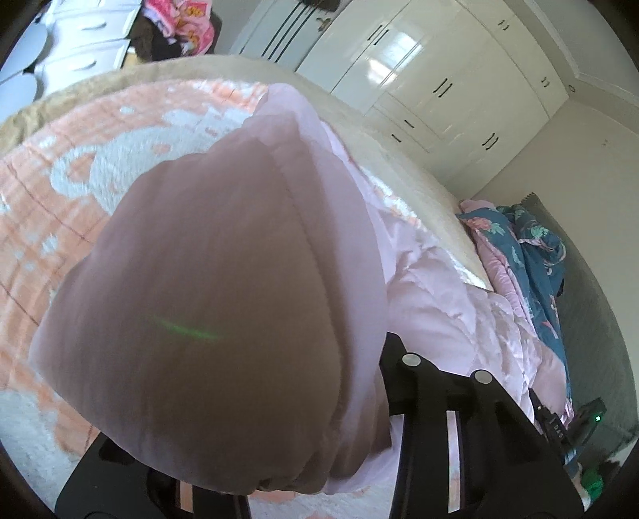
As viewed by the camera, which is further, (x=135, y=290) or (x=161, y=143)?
(x=161, y=143)

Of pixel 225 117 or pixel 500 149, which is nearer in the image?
pixel 225 117

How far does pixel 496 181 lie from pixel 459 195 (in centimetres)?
51.9

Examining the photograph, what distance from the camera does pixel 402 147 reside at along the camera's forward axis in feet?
7.503

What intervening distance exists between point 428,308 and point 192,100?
1.503 ft

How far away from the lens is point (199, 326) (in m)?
0.071

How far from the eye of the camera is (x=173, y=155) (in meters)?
0.241

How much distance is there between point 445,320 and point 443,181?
9.188 feet

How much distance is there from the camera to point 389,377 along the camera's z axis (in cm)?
6.8

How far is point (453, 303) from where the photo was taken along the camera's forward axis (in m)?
0.164

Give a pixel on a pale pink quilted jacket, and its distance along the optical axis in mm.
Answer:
[431,304], 147 mm

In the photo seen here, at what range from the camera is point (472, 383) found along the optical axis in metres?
0.063

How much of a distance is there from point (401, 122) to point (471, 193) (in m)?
1.209

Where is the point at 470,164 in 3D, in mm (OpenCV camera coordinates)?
(1679, -1006, 2238)

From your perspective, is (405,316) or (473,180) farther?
(473,180)

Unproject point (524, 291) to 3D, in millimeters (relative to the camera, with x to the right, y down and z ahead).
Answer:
(838, 150, 739)

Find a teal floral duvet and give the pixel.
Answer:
(531, 256)

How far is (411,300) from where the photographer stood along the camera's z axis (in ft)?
0.461

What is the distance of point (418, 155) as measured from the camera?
7.575 ft
